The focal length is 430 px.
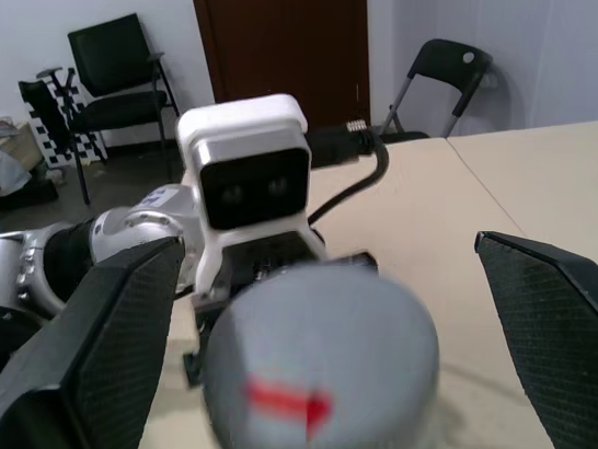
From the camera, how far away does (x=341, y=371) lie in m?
0.08

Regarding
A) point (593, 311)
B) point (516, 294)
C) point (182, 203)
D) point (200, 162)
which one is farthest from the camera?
point (182, 203)

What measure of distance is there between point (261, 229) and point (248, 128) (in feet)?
0.15

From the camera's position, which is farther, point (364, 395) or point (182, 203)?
point (182, 203)

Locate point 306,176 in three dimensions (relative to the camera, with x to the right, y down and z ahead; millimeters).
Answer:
(2, -18, 163)

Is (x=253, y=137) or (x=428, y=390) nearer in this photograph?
(x=428, y=390)

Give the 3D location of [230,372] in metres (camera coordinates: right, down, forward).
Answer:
(-0.014, 0.030, 0.089)

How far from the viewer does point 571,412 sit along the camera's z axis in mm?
71

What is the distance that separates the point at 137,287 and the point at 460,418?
0.923ft

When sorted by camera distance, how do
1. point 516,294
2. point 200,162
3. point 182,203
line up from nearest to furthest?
point 516,294
point 200,162
point 182,203

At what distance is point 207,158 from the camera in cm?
14.2

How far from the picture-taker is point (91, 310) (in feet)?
0.21

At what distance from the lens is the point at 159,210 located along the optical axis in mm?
251

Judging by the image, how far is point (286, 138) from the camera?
0.15 meters

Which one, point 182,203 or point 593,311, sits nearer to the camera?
point 593,311

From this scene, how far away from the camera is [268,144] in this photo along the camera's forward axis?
0.485ft

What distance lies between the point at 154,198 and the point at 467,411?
248 millimetres

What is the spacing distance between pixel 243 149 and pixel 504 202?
434 mm

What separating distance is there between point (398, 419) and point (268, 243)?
11.6 cm

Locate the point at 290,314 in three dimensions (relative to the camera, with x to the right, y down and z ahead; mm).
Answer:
(-2, 19, 91)

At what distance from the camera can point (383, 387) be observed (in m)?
0.08

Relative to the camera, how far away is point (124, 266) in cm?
7.6

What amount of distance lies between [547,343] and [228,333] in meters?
0.06
